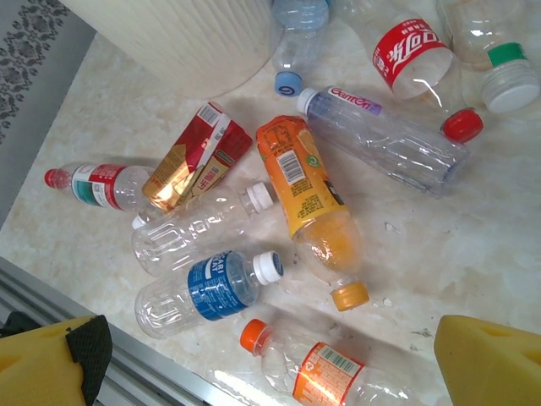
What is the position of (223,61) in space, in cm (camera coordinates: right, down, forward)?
(-6.0, -18.5, 42.2)

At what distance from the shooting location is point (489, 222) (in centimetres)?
29.6

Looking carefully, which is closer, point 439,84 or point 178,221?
point 439,84

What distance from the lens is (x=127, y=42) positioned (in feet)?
1.26

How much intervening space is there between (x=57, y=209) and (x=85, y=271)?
0.15 m

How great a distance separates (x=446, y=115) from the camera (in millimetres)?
305

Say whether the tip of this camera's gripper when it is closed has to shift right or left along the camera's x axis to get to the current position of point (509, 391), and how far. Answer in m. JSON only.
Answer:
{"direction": "right", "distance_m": 0.048}

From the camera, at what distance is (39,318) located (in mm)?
504

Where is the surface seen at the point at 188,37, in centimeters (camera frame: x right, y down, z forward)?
(-9.3, -19.2, 37.6)

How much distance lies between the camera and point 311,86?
0.42 m

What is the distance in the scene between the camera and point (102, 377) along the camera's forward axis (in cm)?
9.1

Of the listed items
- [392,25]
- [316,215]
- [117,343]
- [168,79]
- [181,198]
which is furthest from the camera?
[168,79]

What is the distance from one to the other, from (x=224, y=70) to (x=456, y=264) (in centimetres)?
35.4

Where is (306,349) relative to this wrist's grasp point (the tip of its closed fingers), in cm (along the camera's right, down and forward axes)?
(2.9, 8.5, 18.6)

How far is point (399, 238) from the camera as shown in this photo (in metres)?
0.32

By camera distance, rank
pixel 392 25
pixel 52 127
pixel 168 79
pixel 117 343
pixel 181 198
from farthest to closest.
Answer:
pixel 52 127 > pixel 168 79 > pixel 117 343 > pixel 181 198 > pixel 392 25

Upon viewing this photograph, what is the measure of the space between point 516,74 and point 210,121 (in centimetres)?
29.8

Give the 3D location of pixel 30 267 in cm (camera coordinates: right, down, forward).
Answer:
(-39.9, 10.1, 54.5)

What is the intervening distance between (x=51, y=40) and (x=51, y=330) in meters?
0.81

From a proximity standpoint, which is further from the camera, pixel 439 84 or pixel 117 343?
pixel 117 343

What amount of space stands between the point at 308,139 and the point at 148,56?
0.743ft

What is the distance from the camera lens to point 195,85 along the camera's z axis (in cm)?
45.8

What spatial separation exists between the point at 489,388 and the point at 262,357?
260mm

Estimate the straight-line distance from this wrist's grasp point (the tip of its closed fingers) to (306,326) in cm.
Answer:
25.9

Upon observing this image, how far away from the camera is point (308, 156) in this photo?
0.33m

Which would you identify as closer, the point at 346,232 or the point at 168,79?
the point at 346,232

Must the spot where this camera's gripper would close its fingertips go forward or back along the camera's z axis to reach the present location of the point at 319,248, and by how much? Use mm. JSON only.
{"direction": "forward", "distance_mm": 207}
